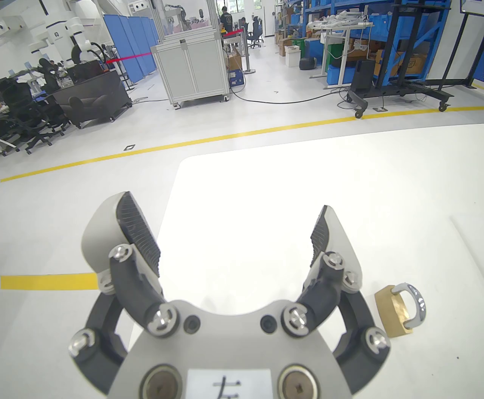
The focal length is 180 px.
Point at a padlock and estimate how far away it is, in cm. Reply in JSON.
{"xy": [392, 309], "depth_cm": 18.2}
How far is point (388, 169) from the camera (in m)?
0.33
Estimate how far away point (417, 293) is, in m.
0.18
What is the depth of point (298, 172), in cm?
36.4
